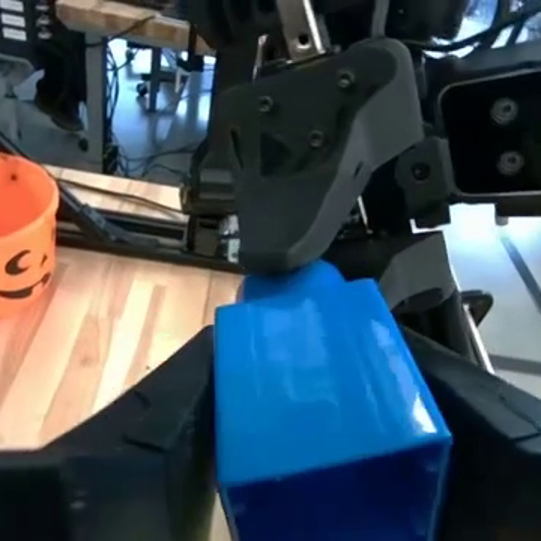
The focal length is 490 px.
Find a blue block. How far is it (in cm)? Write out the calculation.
Location: (334, 441)
Edges: (217, 401), (433, 401)
Apparent size = 433 - 217 = 216 px
Real size ~ 3.3 cm
Depth = focal length * real size / apparent size = 490 * 3.3 / 216 = 7.5 cm
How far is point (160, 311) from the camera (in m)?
0.616
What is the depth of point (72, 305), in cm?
59.7
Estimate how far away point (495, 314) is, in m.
2.025
